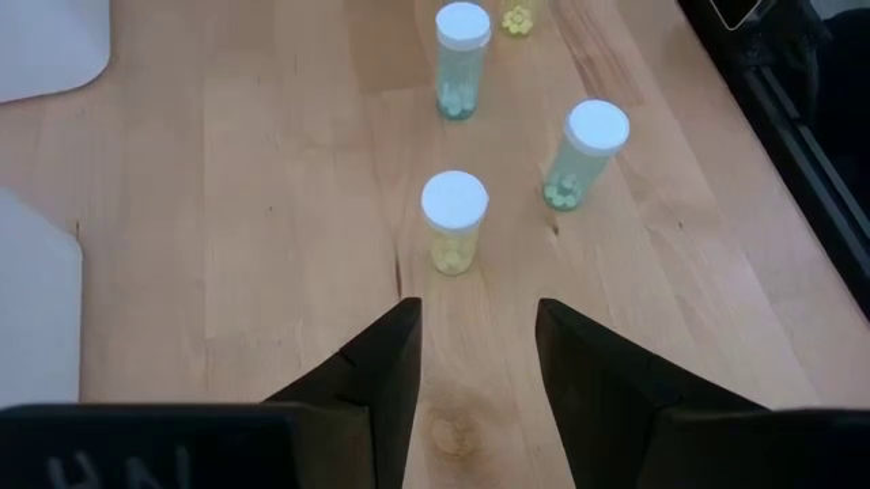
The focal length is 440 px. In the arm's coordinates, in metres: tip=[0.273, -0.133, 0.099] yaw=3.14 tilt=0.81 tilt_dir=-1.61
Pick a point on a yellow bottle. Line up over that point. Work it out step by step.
Yellow bottle: pixel (456, 220)
Where the gripper would land: (451, 394)
Offset right in the picture ≈ -0.001 m
Offset up in the picture ≈ 0.058 m
Picture right, in the arm's axes = (cos(yaw), sin(yaw)) = (cos(3.14), sin(3.14)) = (-1.000, 0.002)
Picture up, in the arm's axes = (-sin(yaw), cos(yaw)) = (-0.002, -1.000)
Move = offset right × picture right + offset up × picture up = -0.001 × (-1.000, 0.002) + 0.058 × (-0.002, -1.000) = (0.001, -0.058) m
New position = tip + move = (0.273, -0.133) + (0.001, -0.058) = (0.274, -0.191) m
Distance to move = √(0.001² + (-0.058)²) = 0.058 m
Lined up before the move (within 0.02 m)? 0.058 ≥ 0.02, so no
